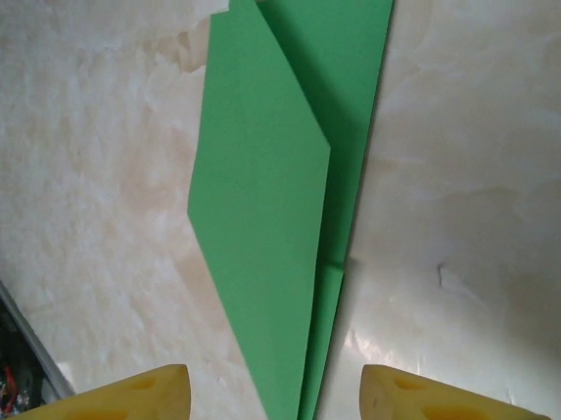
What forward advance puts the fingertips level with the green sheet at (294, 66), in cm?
Approx. 9.8 cm.
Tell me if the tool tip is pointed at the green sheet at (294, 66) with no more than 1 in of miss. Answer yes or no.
no
